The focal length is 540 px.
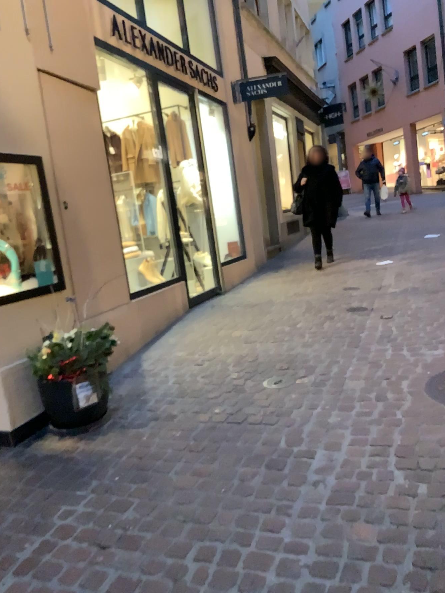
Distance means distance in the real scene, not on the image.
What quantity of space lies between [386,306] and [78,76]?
3.21 m

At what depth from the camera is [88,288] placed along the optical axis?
4016 mm

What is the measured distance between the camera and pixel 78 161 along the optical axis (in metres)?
3.96

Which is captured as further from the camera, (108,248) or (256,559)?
(108,248)

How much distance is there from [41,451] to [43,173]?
5.91 ft

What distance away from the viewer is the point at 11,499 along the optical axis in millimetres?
2565

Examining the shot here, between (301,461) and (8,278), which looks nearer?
(301,461)

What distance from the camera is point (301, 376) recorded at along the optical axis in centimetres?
358

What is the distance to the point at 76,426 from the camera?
3208 mm

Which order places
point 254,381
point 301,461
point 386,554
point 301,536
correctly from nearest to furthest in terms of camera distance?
point 386,554 → point 301,536 → point 301,461 → point 254,381

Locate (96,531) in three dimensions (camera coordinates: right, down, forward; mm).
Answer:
(-516, 962, 2221)

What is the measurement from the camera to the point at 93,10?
4427 mm

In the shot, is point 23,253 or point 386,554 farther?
point 23,253

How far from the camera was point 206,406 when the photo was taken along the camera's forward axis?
3319 millimetres

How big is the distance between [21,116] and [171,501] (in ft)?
8.30

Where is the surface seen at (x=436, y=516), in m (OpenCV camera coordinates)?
(0.78, 0.80, 1.97)

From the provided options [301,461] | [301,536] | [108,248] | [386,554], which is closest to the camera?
[386,554]

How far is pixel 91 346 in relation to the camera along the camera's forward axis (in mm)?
3230

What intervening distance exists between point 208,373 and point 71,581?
79.5 inches

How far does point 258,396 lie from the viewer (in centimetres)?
336

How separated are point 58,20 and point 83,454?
2966 millimetres

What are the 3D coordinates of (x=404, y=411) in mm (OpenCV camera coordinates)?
(952, 602, 2837)

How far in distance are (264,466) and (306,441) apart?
298 millimetres
